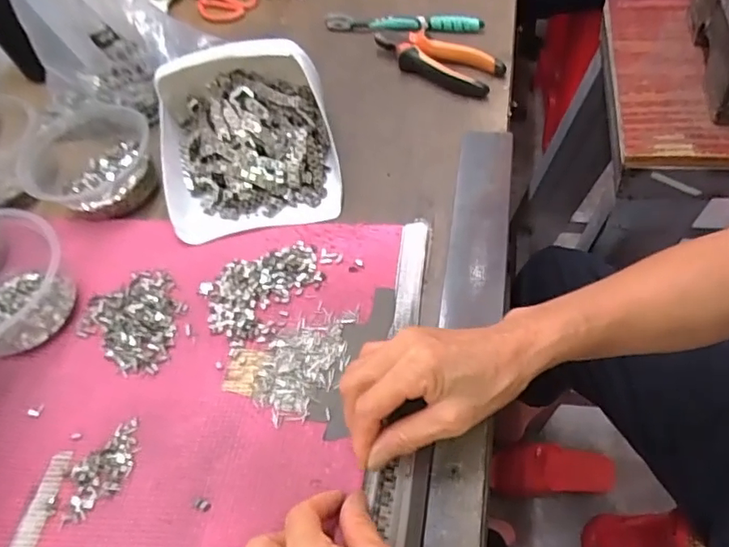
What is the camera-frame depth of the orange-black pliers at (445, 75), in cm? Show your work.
Opposite edges: (374, 35), (502, 77)
True size parallel to the image plane ≈ 14.5 cm
Apparent size = √((502 − 374)² + (77 − 35)²) = 135 px
Focal length ≈ 560 px
Distance from the camera = focal length × true size / apparent size = 560 × 14.5 / 135 = 60.1 cm
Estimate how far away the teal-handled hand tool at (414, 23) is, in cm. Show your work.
Opposite edges: (325, 23), (484, 23)
True size parallel to the image plane ≈ 18.6 cm
Apparent size = 484 − 325 = 159 px
Distance from the camera = focal length × true size / apparent size = 560 × 18.6 / 159 = 65.5 cm
